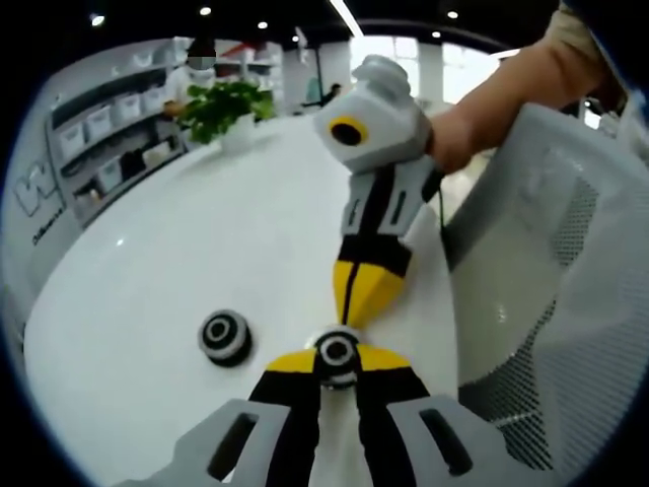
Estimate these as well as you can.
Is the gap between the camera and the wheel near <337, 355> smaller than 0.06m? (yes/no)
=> no
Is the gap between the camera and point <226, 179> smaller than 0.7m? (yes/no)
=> yes
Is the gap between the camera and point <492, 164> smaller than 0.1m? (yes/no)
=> no
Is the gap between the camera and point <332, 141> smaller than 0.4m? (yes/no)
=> yes
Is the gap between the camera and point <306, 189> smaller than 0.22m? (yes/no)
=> no
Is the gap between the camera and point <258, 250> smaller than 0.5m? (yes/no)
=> yes
